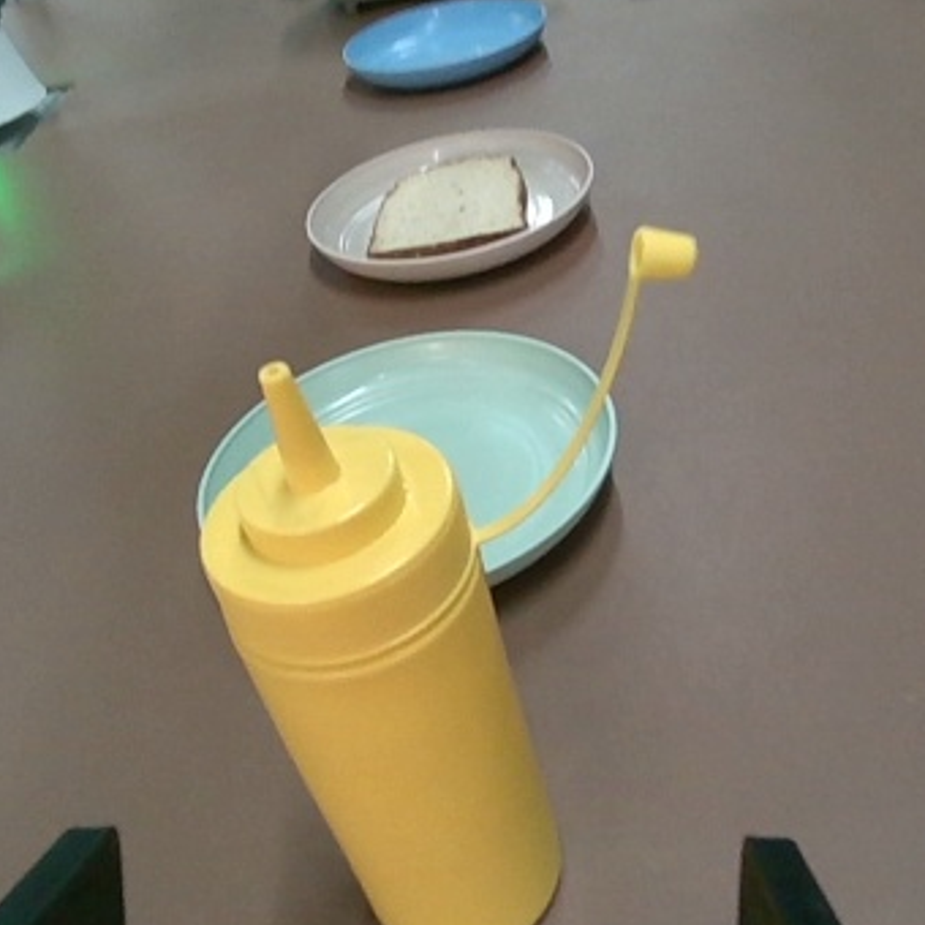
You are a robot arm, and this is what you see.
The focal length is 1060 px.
Q1. Moving forward 6 inches along where it's aimed, does the hand stay short of the yellow squeeze bottle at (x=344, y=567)? (Y/N)
A1. N

Q2. Figure out if the end effector must move up or down in its own image frame to point at the yellow squeeze bottle.
A2. up

Q3. What's the sideways correction so the jaws line up with the yellow squeeze bottle, in inches?
A3. left by 0.9 inches

